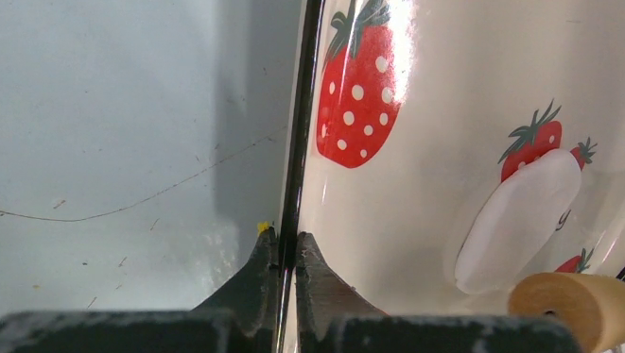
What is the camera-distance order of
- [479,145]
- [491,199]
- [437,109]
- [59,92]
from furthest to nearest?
[491,199]
[479,145]
[437,109]
[59,92]

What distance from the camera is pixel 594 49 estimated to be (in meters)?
0.204

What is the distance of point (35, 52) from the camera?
95 mm

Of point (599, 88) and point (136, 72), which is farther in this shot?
point (599, 88)

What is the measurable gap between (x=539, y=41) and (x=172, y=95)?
15.6cm

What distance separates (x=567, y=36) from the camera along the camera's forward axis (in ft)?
0.620

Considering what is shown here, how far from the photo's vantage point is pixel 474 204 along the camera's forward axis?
0.213m

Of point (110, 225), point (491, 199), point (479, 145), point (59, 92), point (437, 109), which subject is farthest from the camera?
point (491, 199)

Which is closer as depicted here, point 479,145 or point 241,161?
point 241,161

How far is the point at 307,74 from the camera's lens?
0.131 metres

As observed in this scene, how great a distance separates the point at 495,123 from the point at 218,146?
130 millimetres

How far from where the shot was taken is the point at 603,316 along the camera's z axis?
0.599 ft

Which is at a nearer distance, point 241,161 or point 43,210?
point 43,210

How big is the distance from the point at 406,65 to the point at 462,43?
0.027 metres

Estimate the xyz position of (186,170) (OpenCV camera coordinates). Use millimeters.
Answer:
(-40, -2, 128)

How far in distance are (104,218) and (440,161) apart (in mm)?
137

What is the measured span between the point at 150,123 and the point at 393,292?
6.01 inches

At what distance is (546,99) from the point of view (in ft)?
0.666

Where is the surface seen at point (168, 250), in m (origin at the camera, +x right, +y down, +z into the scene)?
(-0.050, 0.026, 0.138)

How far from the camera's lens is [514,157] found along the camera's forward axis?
21.2 cm

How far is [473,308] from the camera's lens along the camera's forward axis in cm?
26.4

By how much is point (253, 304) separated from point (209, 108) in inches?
2.59

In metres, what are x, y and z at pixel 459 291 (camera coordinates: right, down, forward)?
(0.088, 0.070, 0.246)
